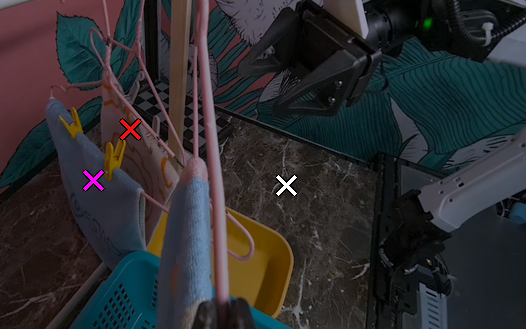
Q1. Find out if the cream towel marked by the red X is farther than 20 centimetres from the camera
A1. yes

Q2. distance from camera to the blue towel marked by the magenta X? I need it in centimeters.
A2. 41.8 centimetres

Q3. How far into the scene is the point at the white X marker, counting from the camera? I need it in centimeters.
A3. 76.7 centimetres

